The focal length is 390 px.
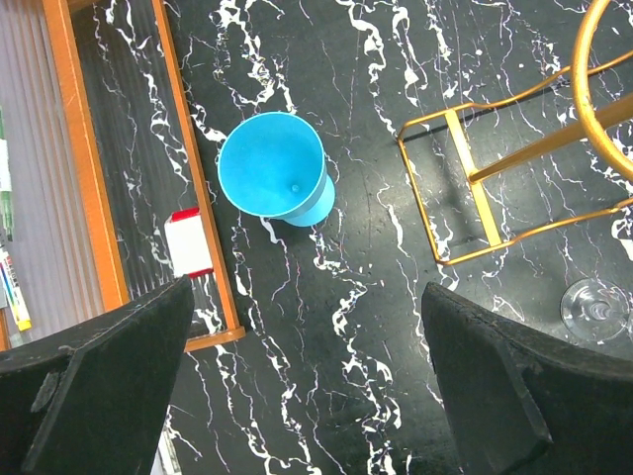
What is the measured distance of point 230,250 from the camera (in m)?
0.47

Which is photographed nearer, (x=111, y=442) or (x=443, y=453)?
(x=111, y=442)

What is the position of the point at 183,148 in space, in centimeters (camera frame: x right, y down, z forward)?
(-15.8, -11.4, 48.4)

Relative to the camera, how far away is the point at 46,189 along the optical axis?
1.147 feet

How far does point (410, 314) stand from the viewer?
442 millimetres

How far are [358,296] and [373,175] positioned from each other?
14.1 cm

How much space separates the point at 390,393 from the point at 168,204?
0.35 m

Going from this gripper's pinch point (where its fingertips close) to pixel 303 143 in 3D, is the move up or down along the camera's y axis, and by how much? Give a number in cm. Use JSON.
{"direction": "up", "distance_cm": 10.2}

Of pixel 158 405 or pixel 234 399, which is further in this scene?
pixel 234 399

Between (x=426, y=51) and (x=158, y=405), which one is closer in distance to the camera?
(x=158, y=405)

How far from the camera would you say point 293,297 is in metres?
0.46

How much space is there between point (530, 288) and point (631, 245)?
11.3 centimetres

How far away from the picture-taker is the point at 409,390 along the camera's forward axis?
44.0 centimetres

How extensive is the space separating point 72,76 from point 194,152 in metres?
0.15

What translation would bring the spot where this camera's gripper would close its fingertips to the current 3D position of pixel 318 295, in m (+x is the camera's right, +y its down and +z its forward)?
(0.013, 0.046, 0.308)

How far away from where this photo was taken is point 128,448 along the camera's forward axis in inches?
3.87

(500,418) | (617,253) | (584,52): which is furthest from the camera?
(617,253)

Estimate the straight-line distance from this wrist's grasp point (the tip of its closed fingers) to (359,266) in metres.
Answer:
0.31

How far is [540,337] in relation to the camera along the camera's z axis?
0.09m

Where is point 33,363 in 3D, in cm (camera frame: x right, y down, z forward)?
(-5.0, 2.2, 6.9)

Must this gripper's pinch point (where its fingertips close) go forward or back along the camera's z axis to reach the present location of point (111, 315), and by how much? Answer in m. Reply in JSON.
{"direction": "back", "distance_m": 0.044}

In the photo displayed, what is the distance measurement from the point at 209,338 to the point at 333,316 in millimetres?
143

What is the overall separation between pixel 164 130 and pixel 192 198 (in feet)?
0.32

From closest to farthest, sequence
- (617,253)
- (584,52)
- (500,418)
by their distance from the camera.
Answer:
(500,418) → (584,52) → (617,253)

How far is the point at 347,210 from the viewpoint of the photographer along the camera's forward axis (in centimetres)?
45.5

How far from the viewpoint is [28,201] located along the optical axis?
1.152 feet

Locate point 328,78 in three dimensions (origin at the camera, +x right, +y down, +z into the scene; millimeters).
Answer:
(23, -193, 463)
